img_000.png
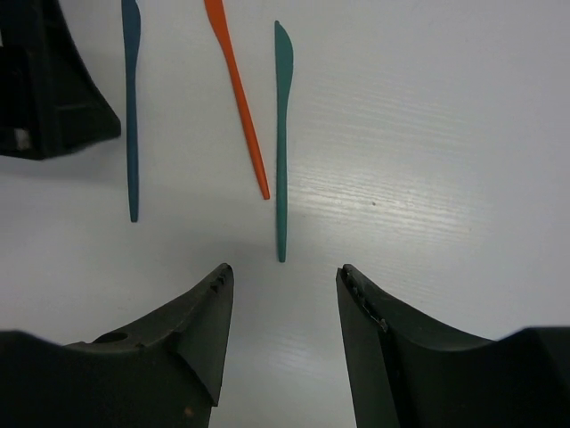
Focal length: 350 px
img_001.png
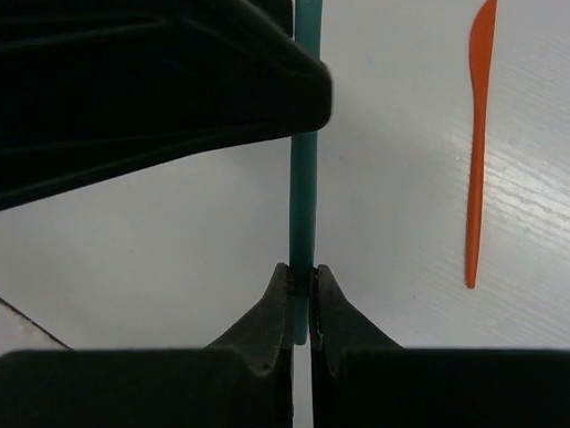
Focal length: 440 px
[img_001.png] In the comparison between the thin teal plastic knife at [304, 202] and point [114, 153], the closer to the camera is point [114, 153].
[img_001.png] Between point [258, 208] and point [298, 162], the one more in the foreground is point [298, 162].
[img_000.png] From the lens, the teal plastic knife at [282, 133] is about 27 centimetres away.
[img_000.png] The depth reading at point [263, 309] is 28 centimetres.
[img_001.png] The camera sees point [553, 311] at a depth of 27 centimetres.
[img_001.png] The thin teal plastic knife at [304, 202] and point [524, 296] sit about 21 centimetres from each other.
